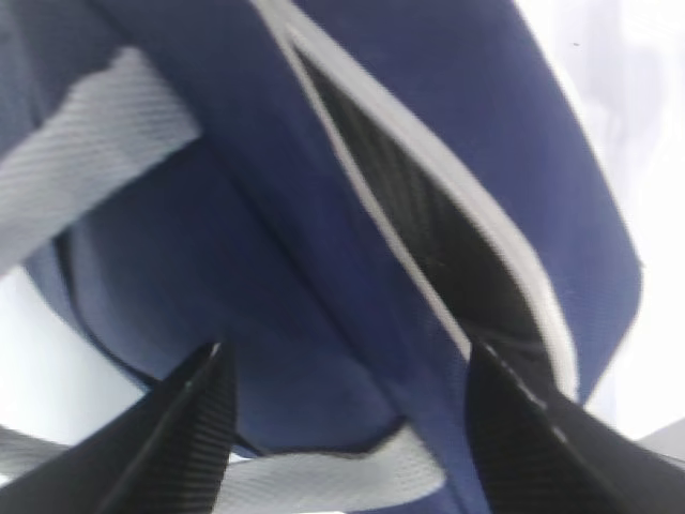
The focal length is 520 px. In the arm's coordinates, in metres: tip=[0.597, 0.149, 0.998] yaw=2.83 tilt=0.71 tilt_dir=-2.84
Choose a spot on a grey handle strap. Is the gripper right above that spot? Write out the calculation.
Grey handle strap: pixel (333, 475)
Spot straight below the gripper: (141, 305)
Error right in the picture ≈ 0.006 m
Error up in the picture ≈ -0.029 m
Picture right, in the arm's axes = (cos(yaw), sin(yaw)) = (cos(2.83), sin(2.83)) = (-0.952, 0.307)
Picture up, in the arm's axes = (-sin(yaw), cos(yaw)) = (-0.307, -0.952)
Move = error right × picture right + error up × picture up = 0.006 × (-0.952, 0.307) + (-0.029) × (-0.307, -0.952) = (0.003, 0.029) m
Target = tip + move = (0.597, 0.149) + (0.003, 0.029) = (0.600, 0.178) m
Length of the move = √(0.003² + 0.029²) = 0.029 m
Lined up (within 0.02 m)? 0.029 ≥ 0.02, so no
